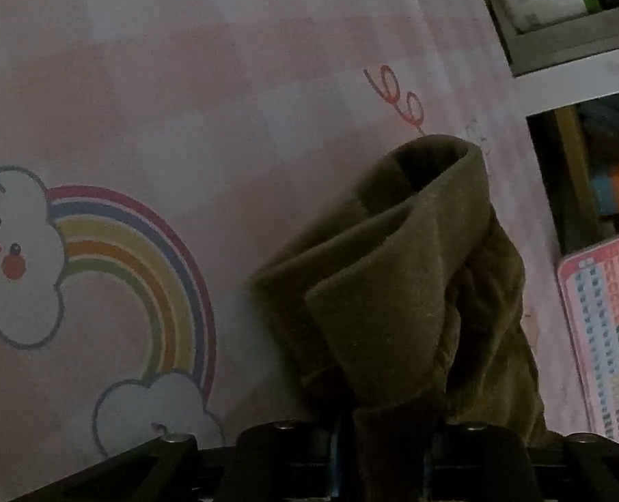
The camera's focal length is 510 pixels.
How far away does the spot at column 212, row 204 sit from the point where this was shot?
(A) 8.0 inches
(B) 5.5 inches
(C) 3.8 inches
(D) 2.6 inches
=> B
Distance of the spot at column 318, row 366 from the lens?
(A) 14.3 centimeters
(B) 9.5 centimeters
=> A
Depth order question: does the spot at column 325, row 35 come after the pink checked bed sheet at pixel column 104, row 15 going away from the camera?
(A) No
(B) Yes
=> B
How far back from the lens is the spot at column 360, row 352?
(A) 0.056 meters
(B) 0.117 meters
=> B
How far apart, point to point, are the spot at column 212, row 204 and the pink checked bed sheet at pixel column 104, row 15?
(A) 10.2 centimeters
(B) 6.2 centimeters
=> B
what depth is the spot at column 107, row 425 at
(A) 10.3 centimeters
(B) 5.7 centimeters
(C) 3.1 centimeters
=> A
